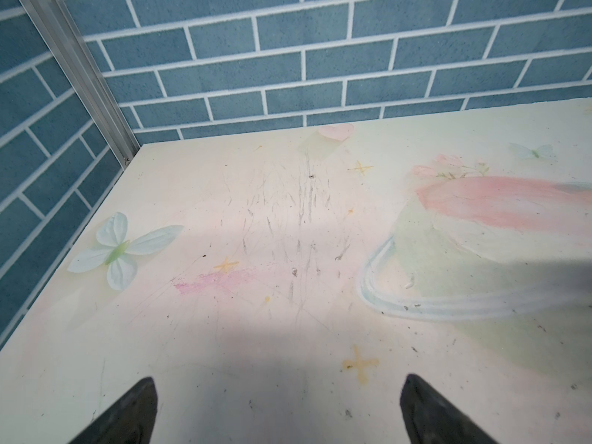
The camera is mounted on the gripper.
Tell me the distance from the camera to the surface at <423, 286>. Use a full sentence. In this image, the depth of the surface at <423, 286> is roughly 0.207 m.
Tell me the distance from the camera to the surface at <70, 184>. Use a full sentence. In this image, the depth of the surface at <70, 184> is roughly 0.328 m.
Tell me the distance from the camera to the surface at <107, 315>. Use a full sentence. In this image, the depth of the surface at <107, 315> is roughly 0.198 m.
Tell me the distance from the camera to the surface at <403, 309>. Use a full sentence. In this image, the depth of the surface at <403, 309> is roughly 0.195 m.
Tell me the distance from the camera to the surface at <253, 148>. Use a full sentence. In this image, the depth of the surface at <253, 148> is roughly 0.372 m.
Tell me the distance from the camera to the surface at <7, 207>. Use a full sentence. In this image, the depth of the surface at <7, 207> is roughly 0.249 m.
